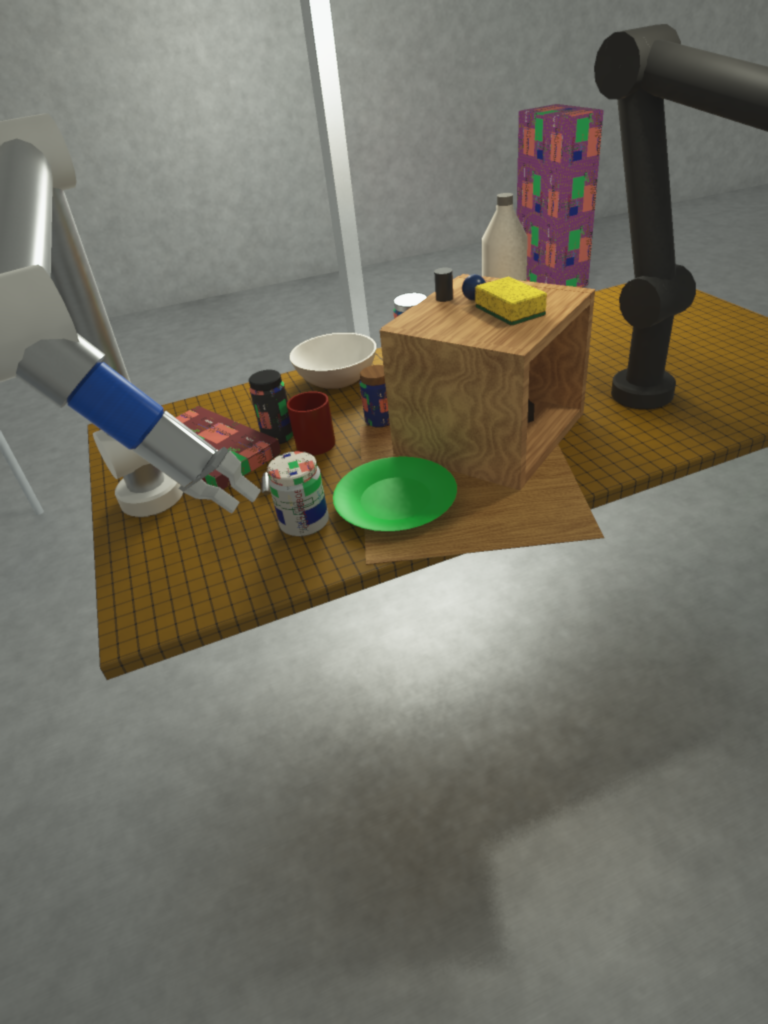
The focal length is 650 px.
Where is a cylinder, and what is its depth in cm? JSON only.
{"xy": [443, 284], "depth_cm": 104.6}
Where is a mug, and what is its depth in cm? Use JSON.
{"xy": [311, 423], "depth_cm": 112.2}
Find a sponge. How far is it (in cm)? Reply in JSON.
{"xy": [511, 300], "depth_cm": 94.8}
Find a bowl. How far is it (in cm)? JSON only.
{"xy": [333, 357], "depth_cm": 142.6}
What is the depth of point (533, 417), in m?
1.136
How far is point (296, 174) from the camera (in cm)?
371.2
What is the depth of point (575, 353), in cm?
110.1
